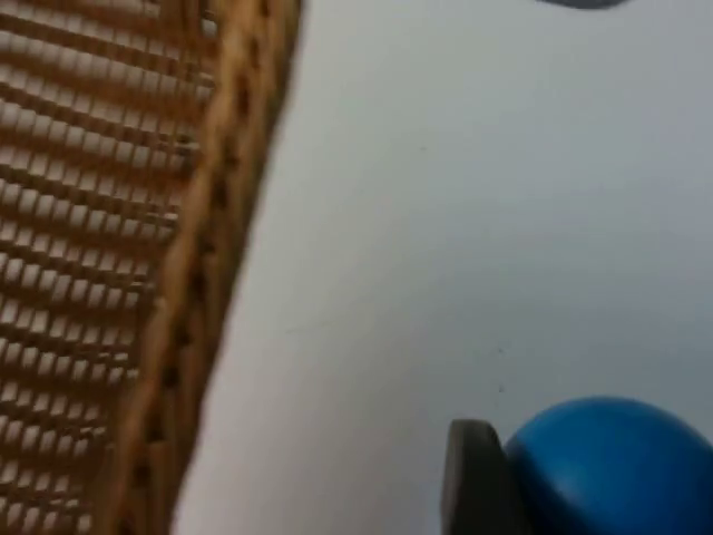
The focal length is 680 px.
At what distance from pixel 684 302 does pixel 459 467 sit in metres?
0.318

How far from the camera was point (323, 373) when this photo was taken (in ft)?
1.206

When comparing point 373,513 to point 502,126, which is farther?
point 502,126

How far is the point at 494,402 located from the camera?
361mm

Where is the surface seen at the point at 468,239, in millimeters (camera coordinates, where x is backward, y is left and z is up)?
(-387, -64, 27)

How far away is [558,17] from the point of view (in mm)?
423

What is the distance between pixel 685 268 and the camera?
1.235 ft

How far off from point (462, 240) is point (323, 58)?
0.146 meters

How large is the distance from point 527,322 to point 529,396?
40mm

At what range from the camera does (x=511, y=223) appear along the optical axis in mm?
388

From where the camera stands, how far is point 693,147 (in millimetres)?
396

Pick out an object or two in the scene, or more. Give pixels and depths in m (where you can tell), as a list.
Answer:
- ball (607, 468)
- table (467, 201): 0.393 m

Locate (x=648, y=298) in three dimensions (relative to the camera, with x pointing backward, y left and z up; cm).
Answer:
(-37.3, -16.0, -0.6)

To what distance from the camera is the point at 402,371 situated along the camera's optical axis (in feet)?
1.205

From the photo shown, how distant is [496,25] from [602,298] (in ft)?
0.598

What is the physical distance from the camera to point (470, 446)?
105 millimetres
